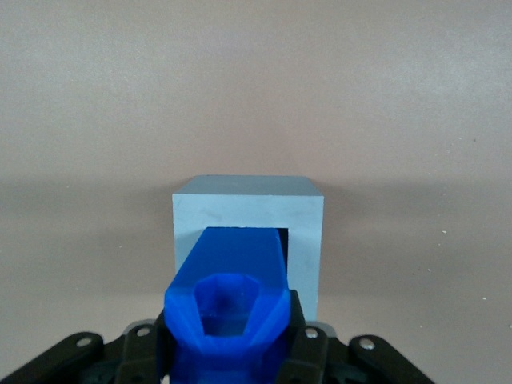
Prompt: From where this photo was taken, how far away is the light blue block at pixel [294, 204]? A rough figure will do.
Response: 7 inches.

